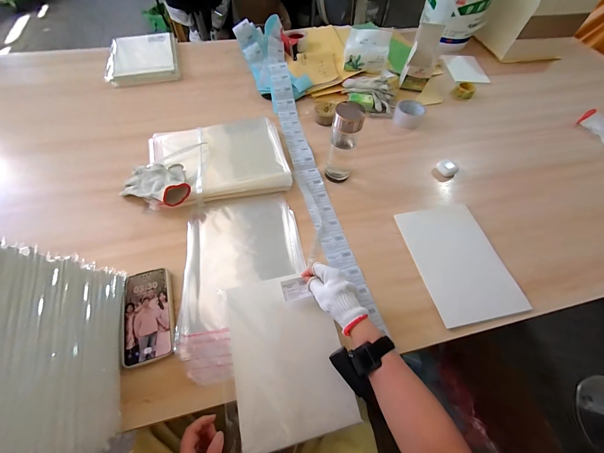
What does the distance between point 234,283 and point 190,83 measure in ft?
2.566

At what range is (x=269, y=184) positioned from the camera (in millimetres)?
631

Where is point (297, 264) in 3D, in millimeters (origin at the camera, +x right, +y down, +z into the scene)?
(-10, 80, 535)

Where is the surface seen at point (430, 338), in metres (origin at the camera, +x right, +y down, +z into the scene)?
(0.234, 0.204, 0.467)

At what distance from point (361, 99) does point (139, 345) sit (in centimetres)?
85.6

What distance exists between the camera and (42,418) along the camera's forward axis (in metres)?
0.282

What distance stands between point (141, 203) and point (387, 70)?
90.9cm

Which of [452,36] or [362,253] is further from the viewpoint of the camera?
[452,36]

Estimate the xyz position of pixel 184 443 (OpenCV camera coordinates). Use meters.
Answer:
(-0.156, 0.290, 0.342)

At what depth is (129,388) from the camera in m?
0.410

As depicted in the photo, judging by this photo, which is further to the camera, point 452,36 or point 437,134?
point 452,36

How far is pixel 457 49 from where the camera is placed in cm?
112.2

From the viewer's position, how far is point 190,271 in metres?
0.514

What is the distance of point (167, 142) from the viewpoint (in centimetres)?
67.7

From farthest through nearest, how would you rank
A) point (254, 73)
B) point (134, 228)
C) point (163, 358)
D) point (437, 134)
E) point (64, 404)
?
1. point (254, 73)
2. point (437, 134)
3. point (134, 228)
4. point (163, 358)
5. point (64, 404)

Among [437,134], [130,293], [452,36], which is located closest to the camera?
[130,293]

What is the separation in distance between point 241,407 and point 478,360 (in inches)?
35.71

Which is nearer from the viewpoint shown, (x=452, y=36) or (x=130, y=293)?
(x=130, y=293)

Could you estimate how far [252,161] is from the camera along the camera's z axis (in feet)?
2.474

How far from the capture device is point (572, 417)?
3.657ft

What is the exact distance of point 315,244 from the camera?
1.853 feet

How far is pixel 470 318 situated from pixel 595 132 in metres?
0.788

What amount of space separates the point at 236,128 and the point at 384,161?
42.5 cm
